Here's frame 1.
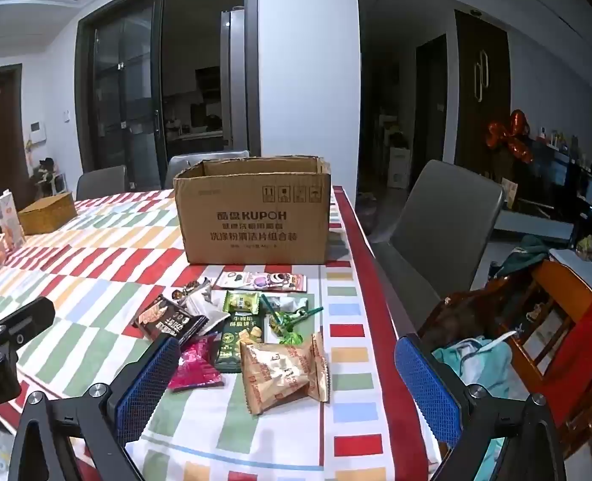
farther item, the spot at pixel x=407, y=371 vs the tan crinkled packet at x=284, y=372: The tan crinkled packet at x=284, y=372
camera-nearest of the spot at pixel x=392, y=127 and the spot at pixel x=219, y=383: The spot at pixel x=219, y=383
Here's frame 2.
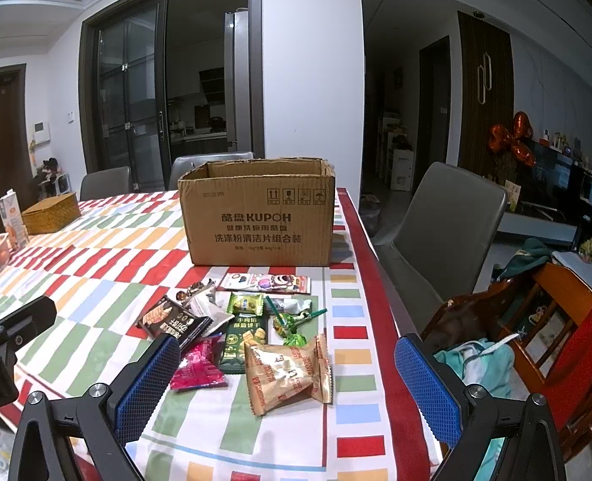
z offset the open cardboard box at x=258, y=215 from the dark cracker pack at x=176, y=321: 5 in
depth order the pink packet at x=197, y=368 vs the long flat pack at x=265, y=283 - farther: The long flat pack
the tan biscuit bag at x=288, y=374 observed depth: 8 in
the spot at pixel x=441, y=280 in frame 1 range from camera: 27 in
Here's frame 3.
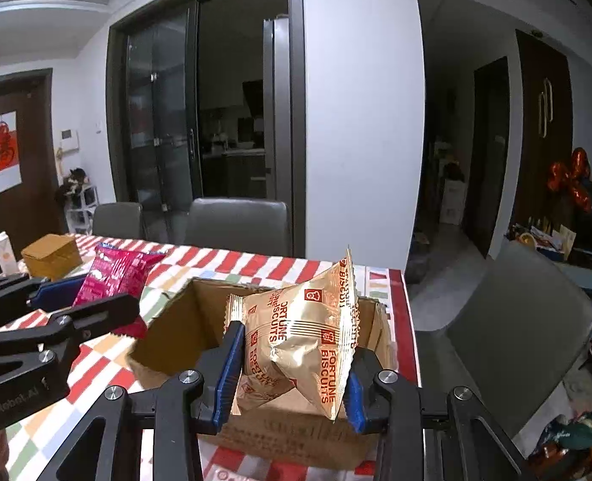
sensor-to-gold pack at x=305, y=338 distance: 4 in
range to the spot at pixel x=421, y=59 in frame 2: 100 in
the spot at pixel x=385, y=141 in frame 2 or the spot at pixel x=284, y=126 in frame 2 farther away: The spot at pixel x=385, y=141 in frame 2
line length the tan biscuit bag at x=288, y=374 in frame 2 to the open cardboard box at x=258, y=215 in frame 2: 9 in
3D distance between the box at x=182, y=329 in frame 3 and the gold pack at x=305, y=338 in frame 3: 10 in
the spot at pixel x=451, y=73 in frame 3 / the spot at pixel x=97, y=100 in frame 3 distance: 164 in
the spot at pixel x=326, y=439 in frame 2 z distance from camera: 7 in
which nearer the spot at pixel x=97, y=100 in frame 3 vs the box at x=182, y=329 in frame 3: The box at x=182, y=329 in frame 3
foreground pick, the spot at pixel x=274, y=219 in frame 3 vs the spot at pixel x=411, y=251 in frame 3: The spot at pixel x=274, y=219 in frame 3
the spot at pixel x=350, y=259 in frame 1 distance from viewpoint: 17 in
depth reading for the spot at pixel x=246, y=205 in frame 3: 32 in
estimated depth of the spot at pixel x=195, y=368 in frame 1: 8 in
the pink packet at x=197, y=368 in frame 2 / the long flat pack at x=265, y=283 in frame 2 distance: 7 in
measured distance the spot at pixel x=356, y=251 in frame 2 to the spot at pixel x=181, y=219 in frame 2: 17 in
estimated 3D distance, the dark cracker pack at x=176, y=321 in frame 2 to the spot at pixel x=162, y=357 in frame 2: 7 in
